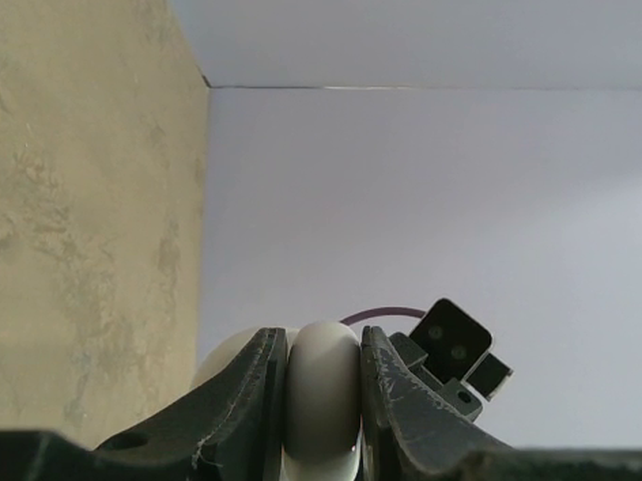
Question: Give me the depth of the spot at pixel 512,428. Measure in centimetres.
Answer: Approximately 77.3 centimetres

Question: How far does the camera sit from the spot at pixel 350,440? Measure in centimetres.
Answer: Approximately 12.9 centimetres

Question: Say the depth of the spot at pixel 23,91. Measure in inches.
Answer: Approximately 13.6 inches

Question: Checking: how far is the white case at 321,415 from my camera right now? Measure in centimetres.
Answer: Approximately 12.7 centimetres

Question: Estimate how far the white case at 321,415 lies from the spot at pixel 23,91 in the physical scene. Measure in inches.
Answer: Approximately 12.6 inches

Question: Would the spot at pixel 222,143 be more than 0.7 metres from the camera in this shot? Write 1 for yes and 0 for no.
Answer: 1

